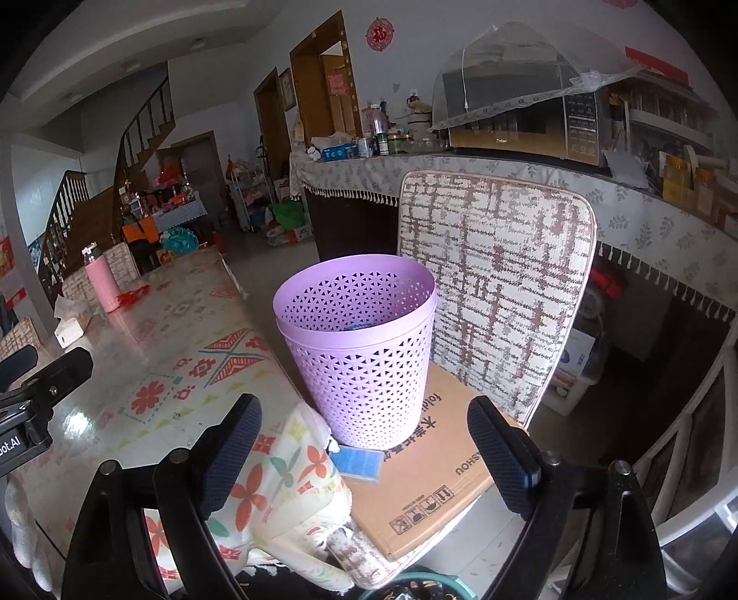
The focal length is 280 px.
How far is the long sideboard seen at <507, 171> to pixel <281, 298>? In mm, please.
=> approximately 663 mm
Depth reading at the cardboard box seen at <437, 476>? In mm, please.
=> approximately 371 mm
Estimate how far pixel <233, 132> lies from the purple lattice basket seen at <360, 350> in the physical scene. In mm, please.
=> approximately 5187 mm
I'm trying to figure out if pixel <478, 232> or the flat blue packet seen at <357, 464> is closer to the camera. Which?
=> the flat blue packet seen at <357, 464>
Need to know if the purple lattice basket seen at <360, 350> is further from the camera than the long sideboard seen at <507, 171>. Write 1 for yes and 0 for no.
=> 0
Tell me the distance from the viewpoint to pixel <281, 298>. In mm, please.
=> approximately 372 mm
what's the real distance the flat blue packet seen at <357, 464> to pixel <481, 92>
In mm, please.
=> approximately 921 mm
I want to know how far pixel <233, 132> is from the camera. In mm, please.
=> approximately 3692 mm
